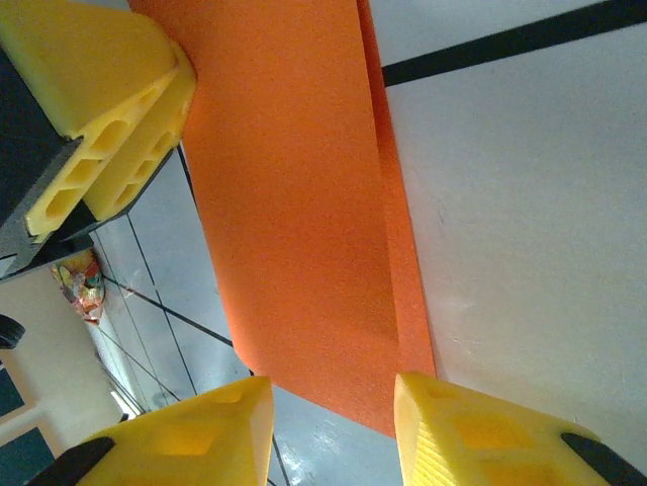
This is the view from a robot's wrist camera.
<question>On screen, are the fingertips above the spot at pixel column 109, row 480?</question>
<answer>yes</answer>
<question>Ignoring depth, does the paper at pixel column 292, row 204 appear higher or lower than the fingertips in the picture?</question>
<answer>higher</answer>
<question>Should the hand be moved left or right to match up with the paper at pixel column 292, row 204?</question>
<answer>left</answer>
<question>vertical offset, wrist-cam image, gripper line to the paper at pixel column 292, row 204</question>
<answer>1.2 in up</answer>
